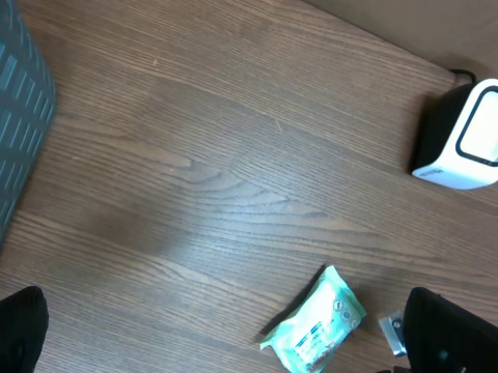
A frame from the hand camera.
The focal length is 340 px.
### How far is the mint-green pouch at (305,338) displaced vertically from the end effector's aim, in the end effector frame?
10.1 inches down relative to the gripper axis.

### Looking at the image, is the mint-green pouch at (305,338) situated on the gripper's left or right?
Pretty sure it's right.

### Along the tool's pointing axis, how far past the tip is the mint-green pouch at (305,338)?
Looks like 8.0 inches.

